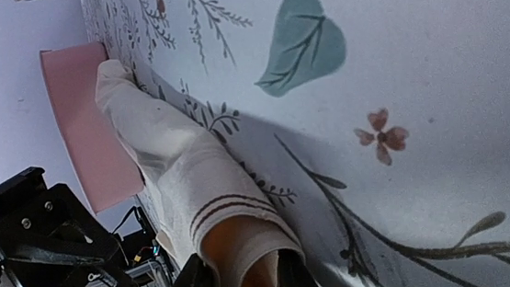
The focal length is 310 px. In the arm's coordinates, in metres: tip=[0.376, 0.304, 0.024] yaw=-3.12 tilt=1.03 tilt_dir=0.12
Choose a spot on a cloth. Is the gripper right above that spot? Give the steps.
Cloth: pixel (215, 215)
Spot straight below the gripper: (248, 261)
Gap right in the image ≈ -0.008 m
Gap up in the image ≈ 0.021 m
Image right, in the arm's axes = (cos(yaw), sin(yaw)) = (cos(-3.12), sin(-3.12)) = (-1.000, -0.022)
Image up, in the arm's axes = (-sin(yaw), cos(yaw)) = (0.022, -1.000)
Move = gap right * image right + gap up * image up = -0.008 * (-1.000, -0.022) + 0.021 * (0.022, -1.000) = (0.008, -0.021) m
New position = tip + move = (0.376, 0.304) + (0.008, -0.021) = (0.384, 0.283) m
Length of the move = sqrt(0.008^2 + (-0.021)^2) = 0.022 m
Lined up (within 0.02 m)? 0.022 >= 0.02, so no
